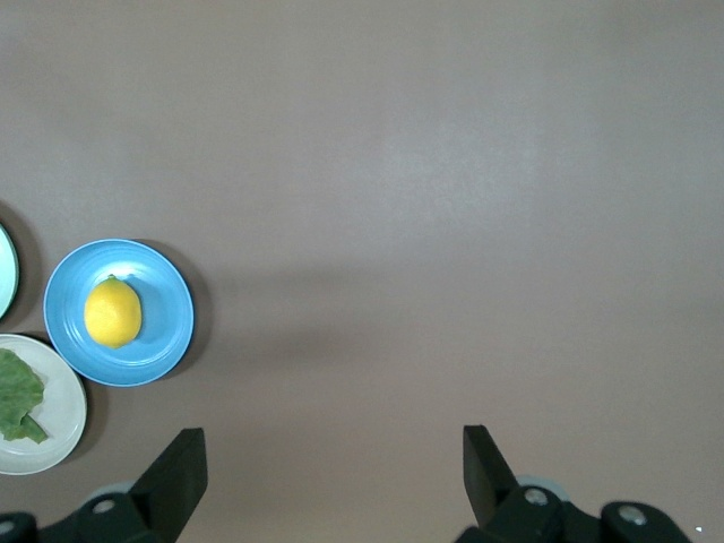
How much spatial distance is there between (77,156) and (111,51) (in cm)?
14.5

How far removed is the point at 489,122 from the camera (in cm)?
56.8

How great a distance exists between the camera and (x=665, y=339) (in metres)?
0.593

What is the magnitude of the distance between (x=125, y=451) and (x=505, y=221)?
24.58 inches

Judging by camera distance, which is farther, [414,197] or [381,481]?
[381,481]

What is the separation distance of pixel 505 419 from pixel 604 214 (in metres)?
0.309

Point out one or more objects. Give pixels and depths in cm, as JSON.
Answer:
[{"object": "lemon", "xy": [112, 313], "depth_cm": 53.5}, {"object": "blue plate", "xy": [172, 328], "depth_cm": 58.8}, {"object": "lettuce", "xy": [15, 397], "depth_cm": 59.6}]

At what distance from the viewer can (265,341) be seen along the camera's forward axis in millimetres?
602

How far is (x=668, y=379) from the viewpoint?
59.9 cm

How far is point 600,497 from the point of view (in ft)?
2.030

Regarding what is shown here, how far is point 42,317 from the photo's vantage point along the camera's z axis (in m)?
0.604

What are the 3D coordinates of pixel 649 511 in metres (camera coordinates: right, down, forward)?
(0.062, 0.052, 0.095)

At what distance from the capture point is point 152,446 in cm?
62.1

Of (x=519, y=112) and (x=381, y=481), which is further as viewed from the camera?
(x=381, y=481)

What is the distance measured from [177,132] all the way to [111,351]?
308 millimetres

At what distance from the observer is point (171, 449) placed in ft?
0.429

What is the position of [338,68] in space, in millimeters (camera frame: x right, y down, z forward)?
(-34, -265, 564)
